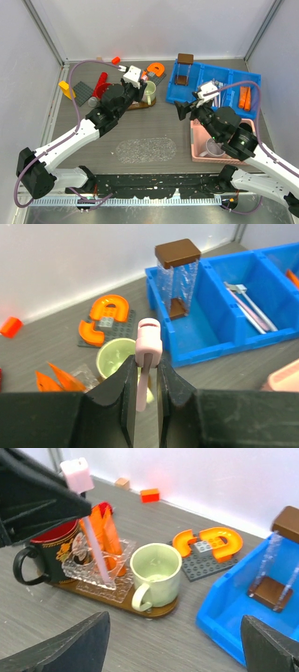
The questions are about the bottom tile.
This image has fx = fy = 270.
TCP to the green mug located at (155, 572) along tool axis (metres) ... 0.29
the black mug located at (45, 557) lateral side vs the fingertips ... left
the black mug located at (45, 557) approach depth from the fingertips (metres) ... 0.26
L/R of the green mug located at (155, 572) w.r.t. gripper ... left
